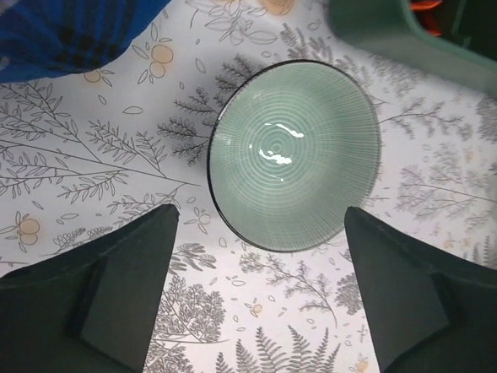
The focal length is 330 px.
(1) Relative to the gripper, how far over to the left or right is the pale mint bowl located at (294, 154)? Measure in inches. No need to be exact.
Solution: Right: 1 in.
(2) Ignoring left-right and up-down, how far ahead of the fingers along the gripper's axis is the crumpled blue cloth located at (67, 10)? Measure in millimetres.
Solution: Around 61 mm.
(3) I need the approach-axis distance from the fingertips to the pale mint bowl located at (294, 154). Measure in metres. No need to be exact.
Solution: Around 0.08 m.
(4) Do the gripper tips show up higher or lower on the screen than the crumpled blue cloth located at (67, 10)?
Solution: Lower.
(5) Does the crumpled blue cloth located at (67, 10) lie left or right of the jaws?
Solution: Left.
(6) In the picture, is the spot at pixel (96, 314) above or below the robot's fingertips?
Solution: Below.
